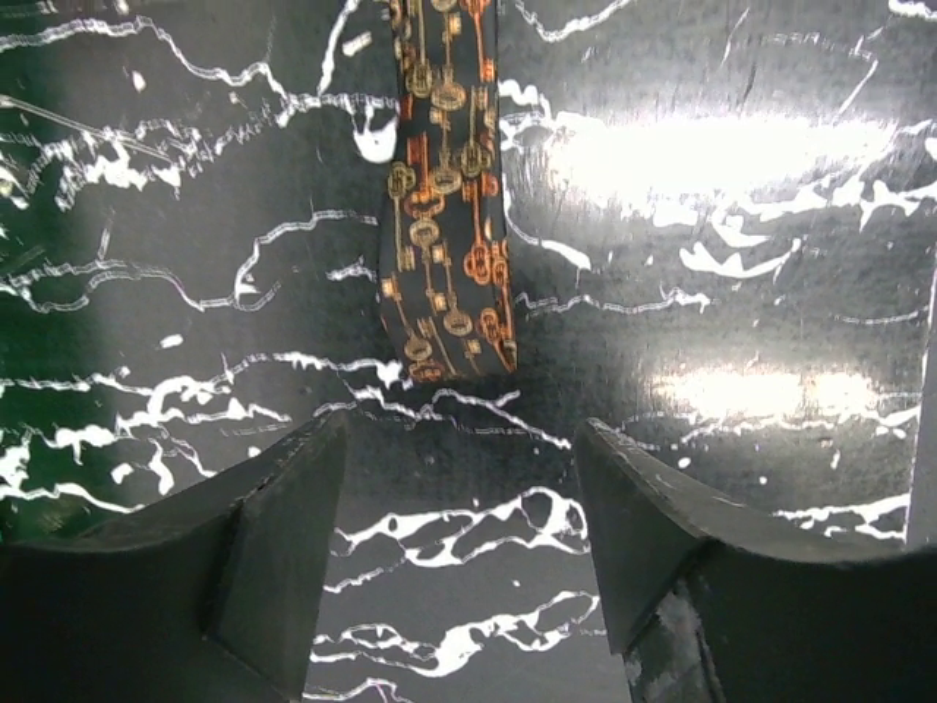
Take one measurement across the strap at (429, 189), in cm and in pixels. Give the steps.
Physical span ≈ 3.6 cm
Edges: (387, 192), (499, 185)
Apparent span = sqrt((499 - 387)^2 + (192 - 185)^2) = 112 px
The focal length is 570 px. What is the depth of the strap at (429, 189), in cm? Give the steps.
Distance from the camera = focal length * physical span / apparent span = 570 * 3.6 / 112 = 18.3 cm
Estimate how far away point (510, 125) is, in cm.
20.4
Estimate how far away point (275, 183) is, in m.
0.220
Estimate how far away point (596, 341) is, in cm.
21.5
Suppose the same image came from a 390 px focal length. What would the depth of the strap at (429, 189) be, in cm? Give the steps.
Distance from the camera = focal length * physical span / apparent span = 390 * 3.6 / 112 = 12.5 cm
